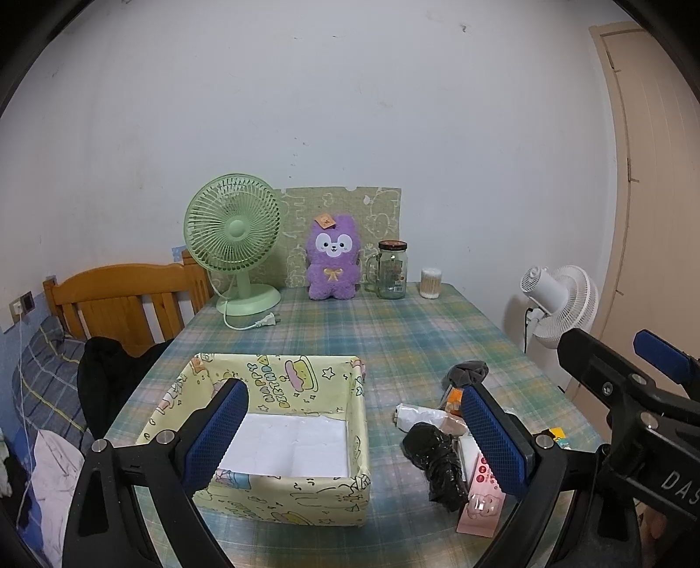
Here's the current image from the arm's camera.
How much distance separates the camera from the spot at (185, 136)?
I'd estimate 54.3 centimeters.
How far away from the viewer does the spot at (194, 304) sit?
It's about 70.8 centimeters away.
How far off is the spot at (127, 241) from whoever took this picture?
Maybe 62.8 centimeters.
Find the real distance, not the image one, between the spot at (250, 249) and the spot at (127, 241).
Approximately 54.0 centimeters.
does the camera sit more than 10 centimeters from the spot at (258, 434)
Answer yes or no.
Yes.
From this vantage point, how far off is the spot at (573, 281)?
Its depth is about 63.8 centimeters.
